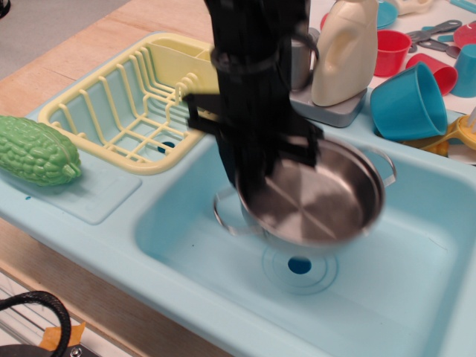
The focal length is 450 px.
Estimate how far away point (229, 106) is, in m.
0.285
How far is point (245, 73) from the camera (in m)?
0.251
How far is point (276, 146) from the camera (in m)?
0.298
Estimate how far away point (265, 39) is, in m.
0.249
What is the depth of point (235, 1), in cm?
23.3
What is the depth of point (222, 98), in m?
0.283
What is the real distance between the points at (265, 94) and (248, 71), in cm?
2.7
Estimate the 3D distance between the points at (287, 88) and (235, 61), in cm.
5.7
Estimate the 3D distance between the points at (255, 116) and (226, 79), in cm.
2.8
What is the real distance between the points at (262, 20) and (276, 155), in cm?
9.3
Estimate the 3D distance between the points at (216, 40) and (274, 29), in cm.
3.6
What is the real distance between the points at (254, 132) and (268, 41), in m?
0.075
